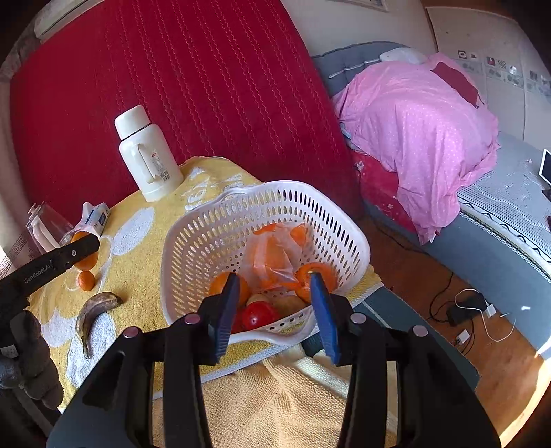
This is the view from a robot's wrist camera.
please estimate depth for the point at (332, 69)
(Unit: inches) 42.9
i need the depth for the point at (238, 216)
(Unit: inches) 9.7
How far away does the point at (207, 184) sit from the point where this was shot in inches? 17.4
